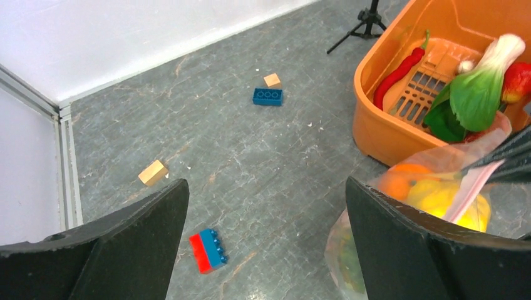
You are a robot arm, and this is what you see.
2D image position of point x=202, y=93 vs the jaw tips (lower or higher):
Higher
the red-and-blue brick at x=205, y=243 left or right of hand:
Left
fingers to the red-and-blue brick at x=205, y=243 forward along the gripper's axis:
8.8 cm
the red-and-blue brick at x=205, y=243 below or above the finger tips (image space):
Below
